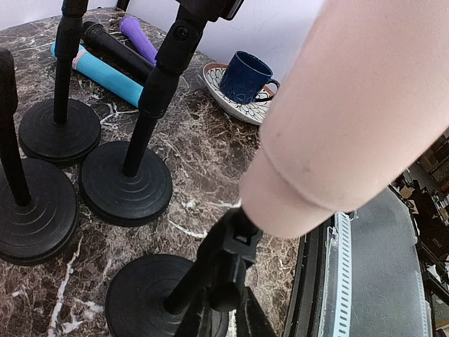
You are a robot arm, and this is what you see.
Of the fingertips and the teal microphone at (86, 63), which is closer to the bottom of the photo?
the fingertips
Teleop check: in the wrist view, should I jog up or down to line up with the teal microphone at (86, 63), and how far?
up: 0.112 m
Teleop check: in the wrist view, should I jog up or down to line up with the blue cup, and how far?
up: 0.075 m
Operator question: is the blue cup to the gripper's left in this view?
no
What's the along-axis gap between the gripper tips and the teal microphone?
0.289 m
